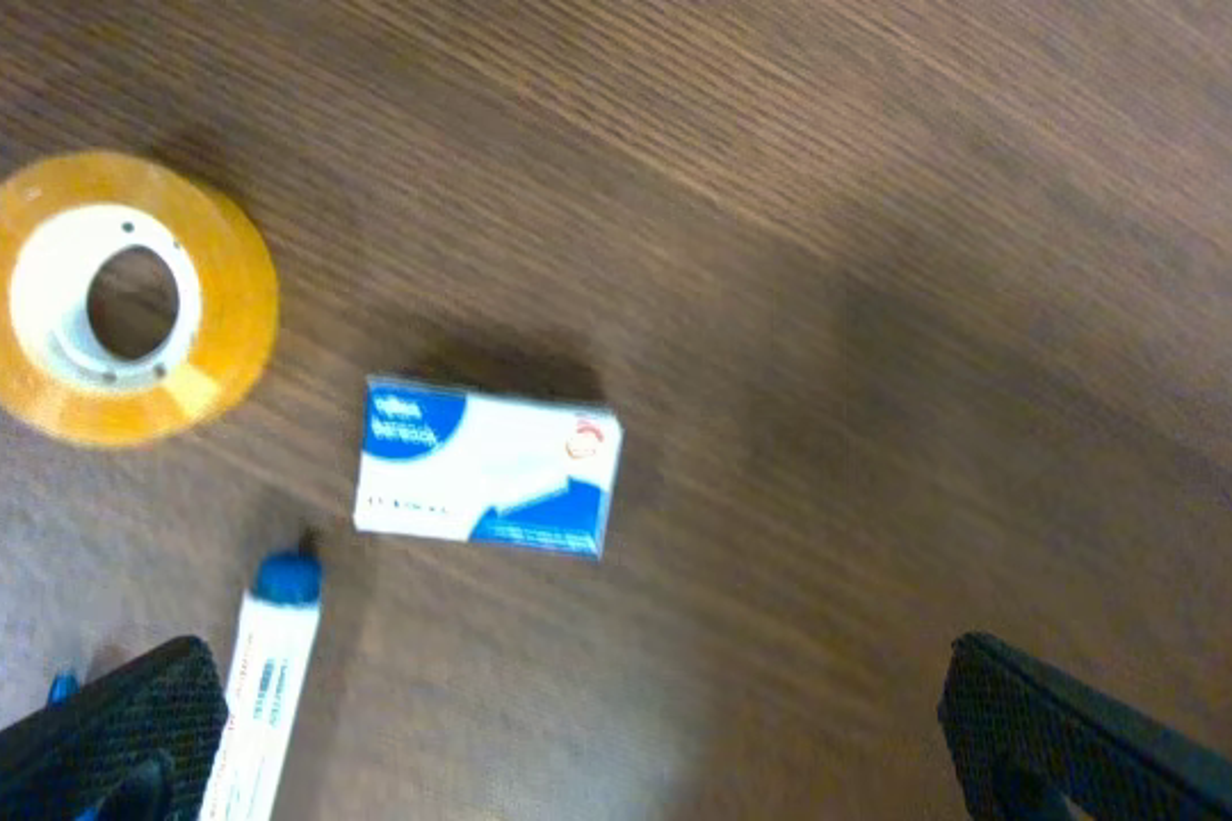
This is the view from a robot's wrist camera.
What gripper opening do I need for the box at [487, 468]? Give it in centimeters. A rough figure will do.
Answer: Maybe 3 cm.
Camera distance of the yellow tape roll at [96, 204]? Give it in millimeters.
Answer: Close to 139 mm.
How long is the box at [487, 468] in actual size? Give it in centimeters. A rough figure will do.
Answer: Around 5 cm, longest side.
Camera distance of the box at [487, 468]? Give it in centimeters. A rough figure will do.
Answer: I'd say 15 cm.
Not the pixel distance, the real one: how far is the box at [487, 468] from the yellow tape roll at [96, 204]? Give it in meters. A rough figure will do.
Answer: It comes to 0.09 m.
